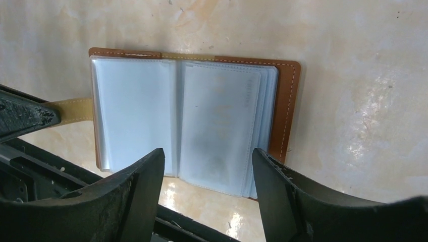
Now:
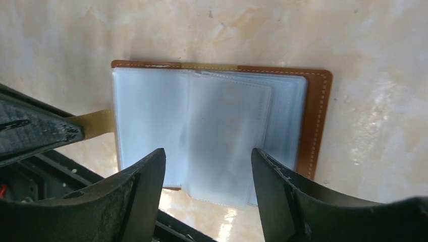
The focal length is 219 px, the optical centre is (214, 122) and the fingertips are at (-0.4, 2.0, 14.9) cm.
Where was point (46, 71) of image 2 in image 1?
[27, 72]
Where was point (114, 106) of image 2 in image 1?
[95, 96]
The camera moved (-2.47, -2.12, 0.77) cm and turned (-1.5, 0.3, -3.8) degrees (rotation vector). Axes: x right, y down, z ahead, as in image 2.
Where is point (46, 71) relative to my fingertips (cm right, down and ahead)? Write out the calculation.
Same point in image 1: (27, 72)
Lens distortion: small
Without the rotation = (27, 72) rotated by (1.5, -0.3, 3.8) degrees = (28, 53)
Shift in x = 28 - 46 = -18 px
Pixels from centre = 28 - 214 = -186 px
Depth = (focal length * move right - pixels from centre * move ahead) / shift = (219 * (-2.47) - (-186) * 0.77) / (-18) = (-540.93 - (-143.22)) / (-18) = -397.71 / (-18) = 22.1 cm
Right of the camera: about -17.2 cm
Down from the camera: about -5.3 cm
Offset = (right, down, depth) - fingertips = (-17.2, -5.3, 22.1) - (-0.4, 2.0, 14.9) = (-16.8, -7.3, 7.2) cm
Between the fingers? no
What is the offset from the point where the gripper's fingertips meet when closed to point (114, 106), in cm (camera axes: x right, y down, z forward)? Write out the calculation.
Same point in image 1: (95, 96)
Lens distortion: small
Without the rotation = (95, 96) rotated by (1.5, -0.3, 3.8) degrees = (95, 82)
Shift in y = 82 - 106 = -24 px
Pixels from centre = 82 - 122 = -40 px
Depth = (focal length * move down - pixels from centre * move ahead) / shift = (219 * (-2.12) - (-40) * 0.77) / (-24) = (-464.28 - (-30.8)) / (-24) = -433.48 / (-24) = 18.1 cm
Right of the camera = (x - centre x) * depth / focal length = (114 - 214) * 18.1 / 219 = -8.3 cm
Down from the camera = (y - centre y) * depth / focal length = (106 - 122) * 18.1 / 219 = -1.3 cm
Offset = (right, down, depth) - fingertips = (-8.3, -1.3, 18.1) - (-0.4, 2.0, 14.9) = (-7.9, -3.3, 3.2) cm
Between the fingers? no
